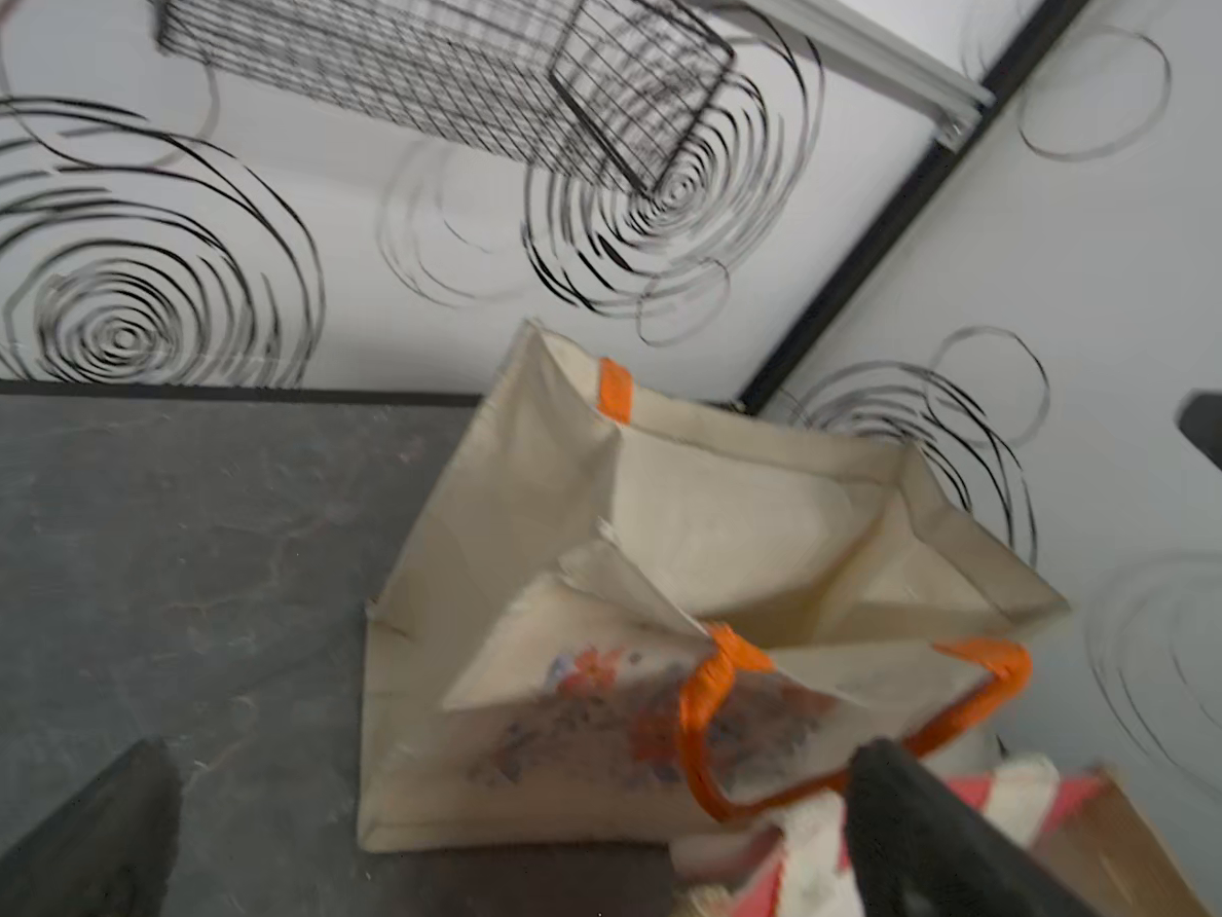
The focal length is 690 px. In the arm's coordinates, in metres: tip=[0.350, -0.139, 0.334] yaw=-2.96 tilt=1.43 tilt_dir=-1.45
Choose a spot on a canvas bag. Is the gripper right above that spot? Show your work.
Canvas bag: at (720, 514)
Where the gripper would land: below the picture
Gap right in the picture ~ 0.223 m
Gap up in the picture ~ 0.272 m
Picture right, in the arm's axes = (cos(yaw), sin(yaw)) = (cos(-2.96), sin(-2.96)) = (-0.984, -0.181)
Picture up, in the arm's axes = (-sin(yaw), cos(yaw)) = (0.181, -0.984)
Move = gap right * picture right + gap up * picture up = 0.223 * (-0.984, -0.181) + 0.272 * (0.181, -0.984) = (-0.170, -0.308) m
New position = tip + move = (0.350, -0.139) + (-0.170, -0.308) = (0.180, -0.447) m
Length of the move = sqrt((-0.170)**2 + (-0.308)**2) = 0.352 m
Lined up (within 0.02 m)? 0.352 >= 0.02, so no
